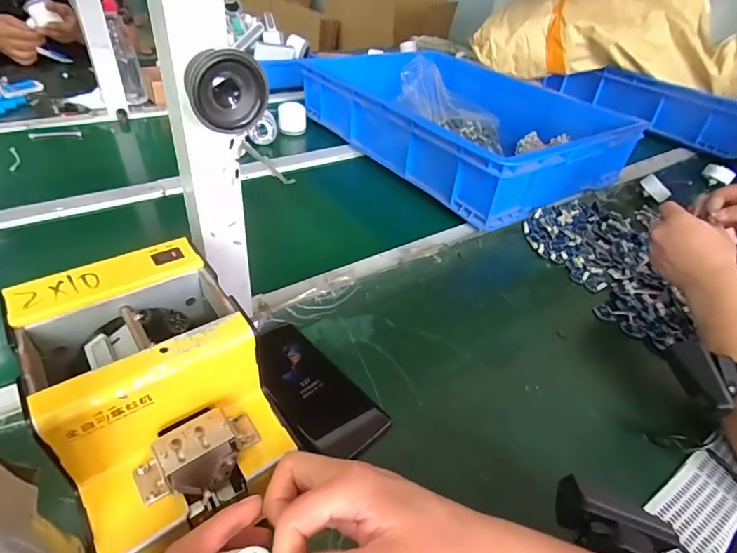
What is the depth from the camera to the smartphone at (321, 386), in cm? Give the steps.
Edges: (257, 334), (369, 446)
Physical size across the line of sight ≈ 15.7 cm
Size in the image = √((369 - 257)² + (446 - 334)²) = 158 px
Focal length ≈ 420 px
Distance = focal length · physical size / size in the image = 420 · 15.7 / 158 = 41.7 cm
